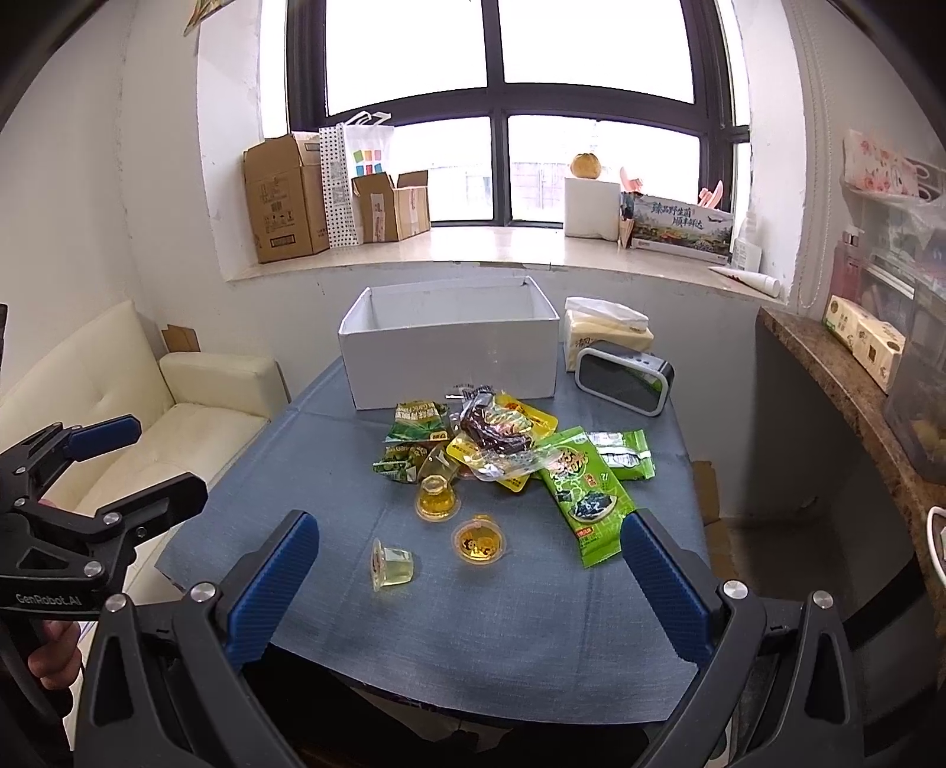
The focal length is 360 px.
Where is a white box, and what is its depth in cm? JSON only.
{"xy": [418, 339], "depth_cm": 45.1}
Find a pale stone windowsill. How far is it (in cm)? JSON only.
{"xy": [491, 246], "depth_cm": 81.8}
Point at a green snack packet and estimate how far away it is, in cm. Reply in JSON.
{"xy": [586, 489], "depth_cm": 33.8}
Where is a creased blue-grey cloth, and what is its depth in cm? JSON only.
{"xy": [530, 635], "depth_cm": 24.5}
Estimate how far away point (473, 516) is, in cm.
35.1
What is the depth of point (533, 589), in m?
0.28
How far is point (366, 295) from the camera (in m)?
0.59
